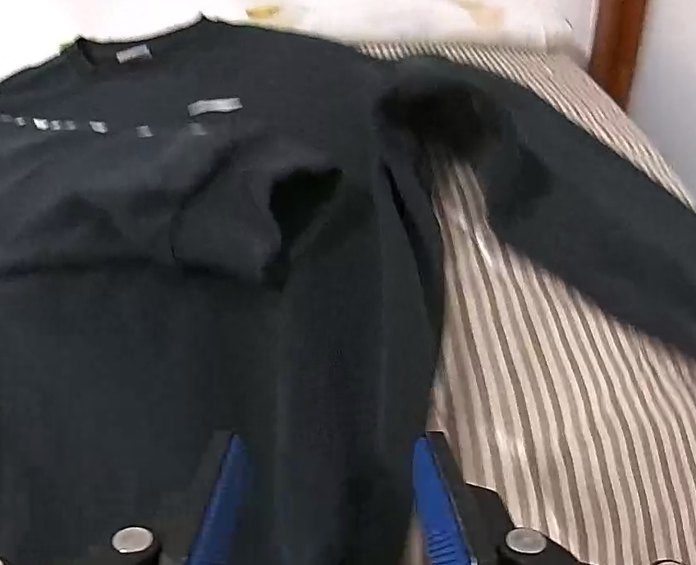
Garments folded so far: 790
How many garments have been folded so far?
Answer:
So far, 790 garments have been folded.
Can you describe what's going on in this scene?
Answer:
A dark long-sleeved top is spread out on a covered surface, with one sleeve folded across its front and the other stretched out to the right. Two gripper fingers with blue inner pads reach in from the bottom of the view.
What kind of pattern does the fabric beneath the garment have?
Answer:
It has light and brownish stripes running along it.
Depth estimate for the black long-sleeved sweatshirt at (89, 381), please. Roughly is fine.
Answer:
The black long-sleeved sweatshirt at (89, 381) sits about 20 centimetres away.
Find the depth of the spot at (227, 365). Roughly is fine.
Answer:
20 centimetres, roughly.
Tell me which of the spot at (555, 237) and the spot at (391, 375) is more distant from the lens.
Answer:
My answer is the spot at (555, 237).
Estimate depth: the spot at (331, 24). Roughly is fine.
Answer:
Close to 51 centimetres.
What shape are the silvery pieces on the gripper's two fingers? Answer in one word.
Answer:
Round
